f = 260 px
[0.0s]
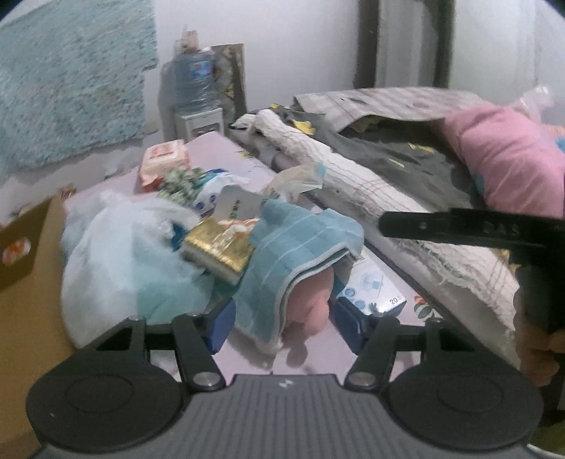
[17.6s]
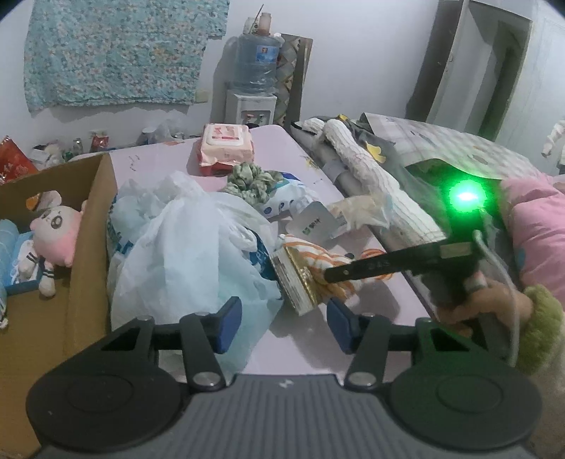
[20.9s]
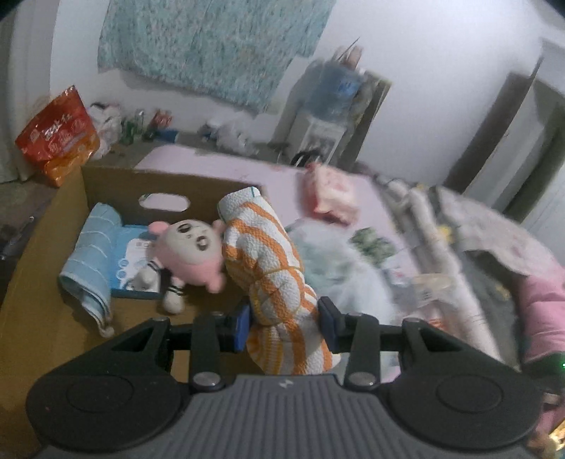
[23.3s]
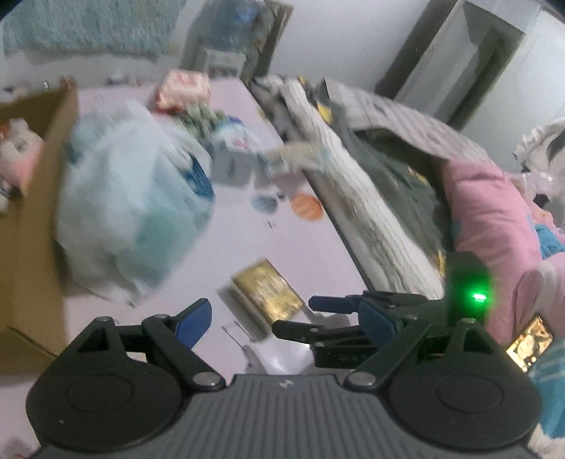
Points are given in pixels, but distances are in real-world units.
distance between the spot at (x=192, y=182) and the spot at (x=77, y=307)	19.3 cm
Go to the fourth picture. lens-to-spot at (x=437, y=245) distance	41.4 cm
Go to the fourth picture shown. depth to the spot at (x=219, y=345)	24.9 cm
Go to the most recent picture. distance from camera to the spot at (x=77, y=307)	20.4 cm
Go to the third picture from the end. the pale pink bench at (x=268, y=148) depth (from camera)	59.0 cm
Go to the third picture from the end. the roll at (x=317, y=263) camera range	27.9 cm
